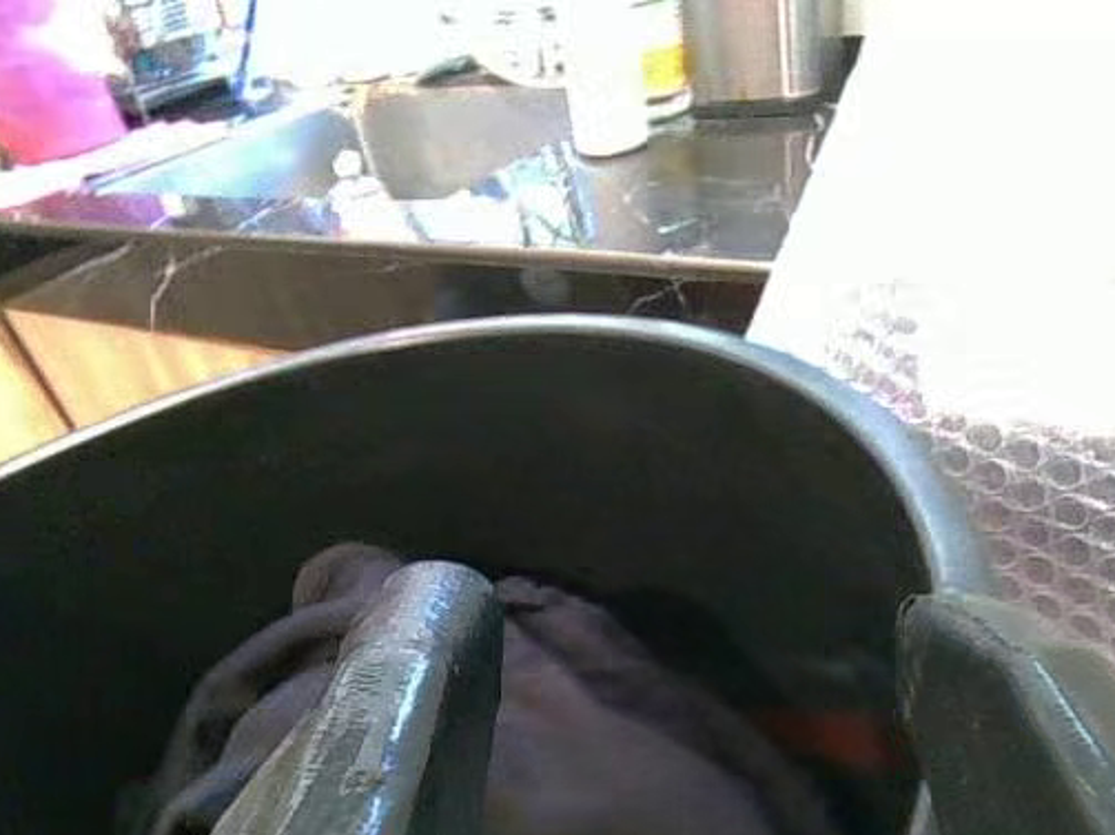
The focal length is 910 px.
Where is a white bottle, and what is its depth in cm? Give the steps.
Position in the image: (608, 67)
Endpoints: (567, 82), (641, 73)
Apparent size = √((641 − 567)² + (82 − 73)²) = 75 px
Actual size ≈ 5.7 cm
Distance = focal length × actual size ÷ apparent size = 910 × 5.7 ÷ 75 = 69.2 cm
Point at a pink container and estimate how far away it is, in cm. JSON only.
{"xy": [27, 67], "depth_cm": 107.7}
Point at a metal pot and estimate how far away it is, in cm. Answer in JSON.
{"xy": [757, 45], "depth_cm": 68.7}
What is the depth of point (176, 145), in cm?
108.8
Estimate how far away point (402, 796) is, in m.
0.063
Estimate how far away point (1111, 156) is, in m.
0.196
